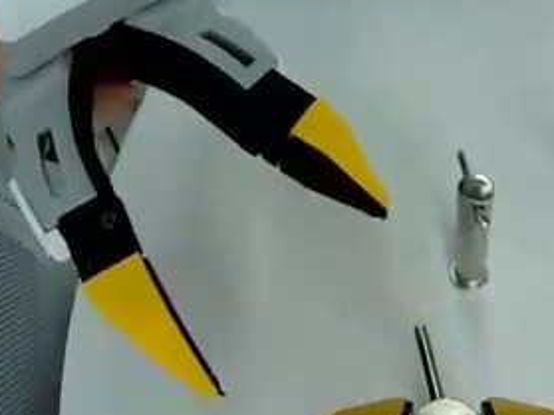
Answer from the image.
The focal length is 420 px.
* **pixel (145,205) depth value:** 11.4 inches
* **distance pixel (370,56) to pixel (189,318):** 9.7 inches
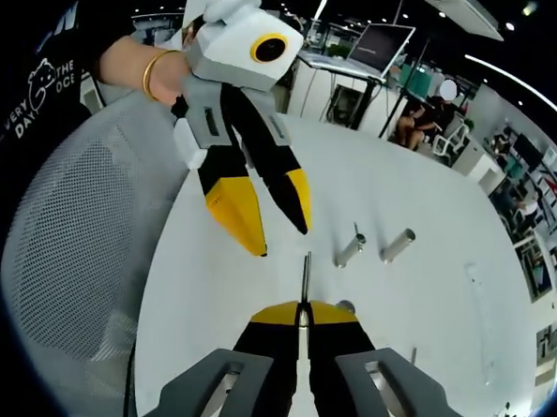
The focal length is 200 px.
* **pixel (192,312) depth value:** 7.1 inches
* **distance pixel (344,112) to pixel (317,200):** 98.3 inches
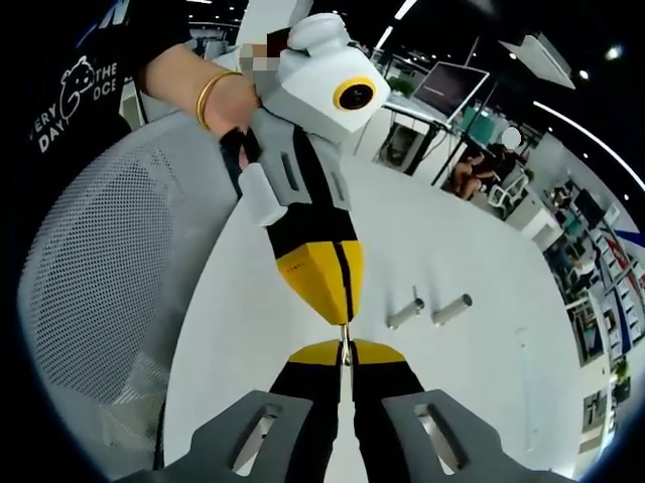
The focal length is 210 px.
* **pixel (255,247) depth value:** 10.6 inches
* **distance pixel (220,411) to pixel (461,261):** 18.3 inches
